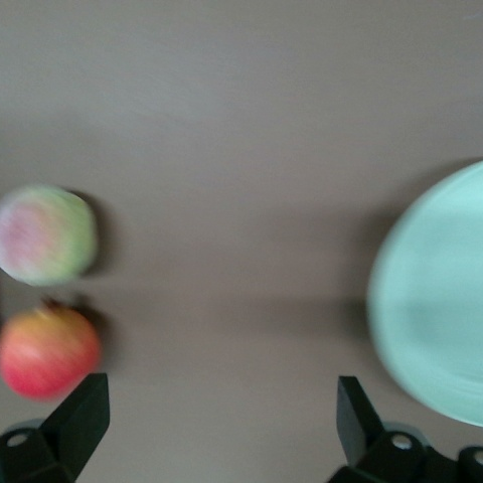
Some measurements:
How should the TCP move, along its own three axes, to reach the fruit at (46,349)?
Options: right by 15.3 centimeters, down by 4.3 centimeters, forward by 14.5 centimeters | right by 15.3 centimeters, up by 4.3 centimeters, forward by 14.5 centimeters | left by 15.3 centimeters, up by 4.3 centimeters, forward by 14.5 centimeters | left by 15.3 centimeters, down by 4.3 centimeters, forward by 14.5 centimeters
left by 15.3 centimeters, down by 4.3 centimeters, forward by 14.5 centimeters
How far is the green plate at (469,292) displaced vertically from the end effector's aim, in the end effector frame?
Up by 0.2 centimeters.
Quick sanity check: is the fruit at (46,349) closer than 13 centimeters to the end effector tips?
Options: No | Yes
No
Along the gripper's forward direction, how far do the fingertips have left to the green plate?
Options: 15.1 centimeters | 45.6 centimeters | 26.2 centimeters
15.1 centimeters
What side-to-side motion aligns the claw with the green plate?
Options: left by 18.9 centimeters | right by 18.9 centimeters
right by 18.9 centimeters
